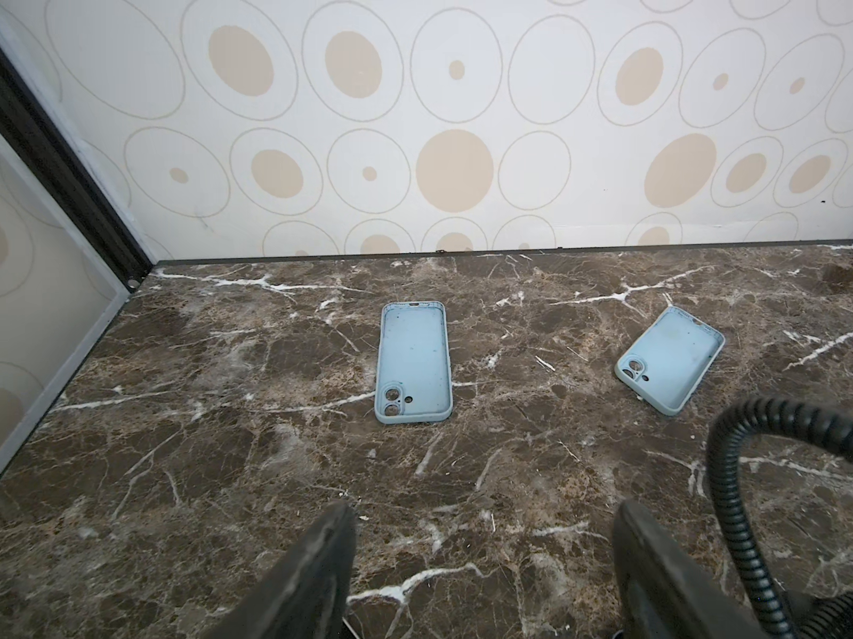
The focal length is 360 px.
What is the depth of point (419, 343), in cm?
40.4
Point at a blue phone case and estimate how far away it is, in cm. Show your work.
Pixel: (414, 362)
Endpoints: (377, 364), (450, 360)
Apparent span = sqrt((450 - 377)**2 + (364 - 360)**2) = 73 px
True span ~ 7.7 cm
Distance from the camera = focal length * true span / apparent span = 360 * 7.7 / 73 = 38.0 cm
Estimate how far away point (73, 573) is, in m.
0.252
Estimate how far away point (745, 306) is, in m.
0.488
